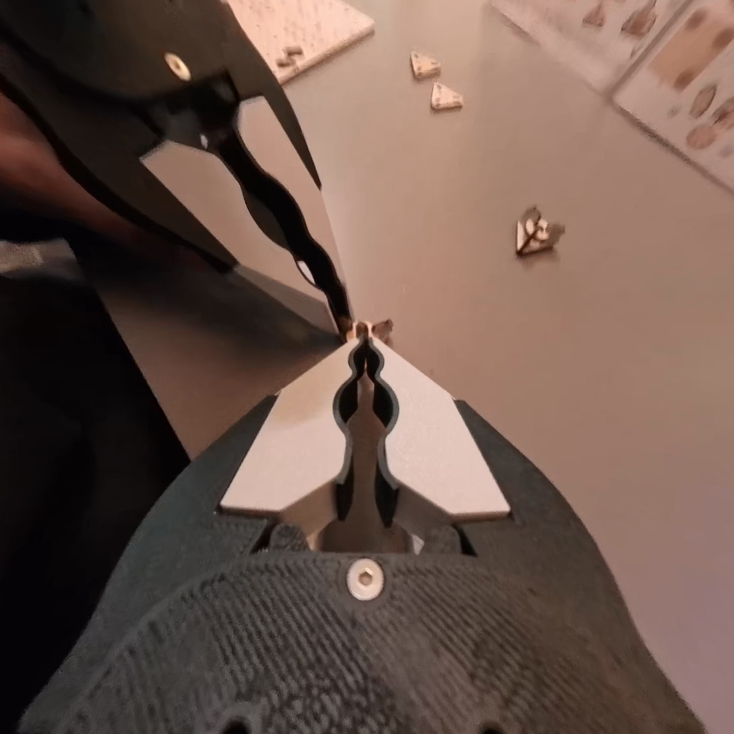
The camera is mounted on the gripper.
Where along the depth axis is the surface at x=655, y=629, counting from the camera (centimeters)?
approx. 13.9 centimeters

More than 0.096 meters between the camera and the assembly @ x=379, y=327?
yes

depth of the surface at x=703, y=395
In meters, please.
approx. 0.186 meters

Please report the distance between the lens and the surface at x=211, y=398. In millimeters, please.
approx. 158 millimeters

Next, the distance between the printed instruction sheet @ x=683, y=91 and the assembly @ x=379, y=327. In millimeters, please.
approx. 335 millimeters

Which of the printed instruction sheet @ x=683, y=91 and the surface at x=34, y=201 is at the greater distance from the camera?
the printed instruction sheet @ x=683, y=91

